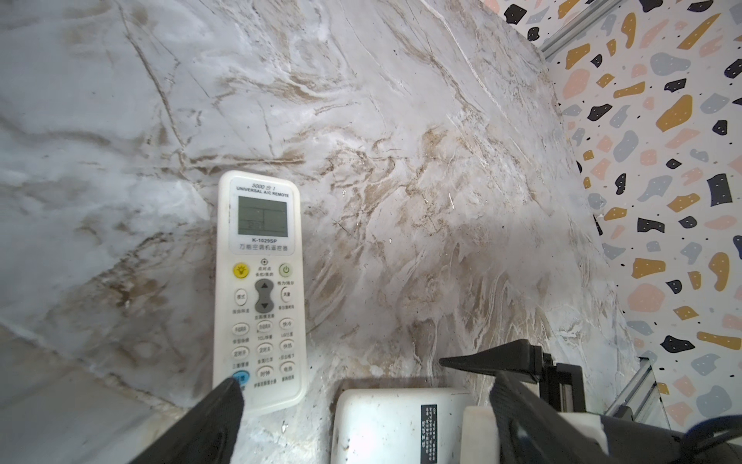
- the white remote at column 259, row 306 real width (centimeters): 4.9
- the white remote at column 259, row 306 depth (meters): 0.147
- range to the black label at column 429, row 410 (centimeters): 20.3
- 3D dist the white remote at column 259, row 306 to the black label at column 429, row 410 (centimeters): 15.1
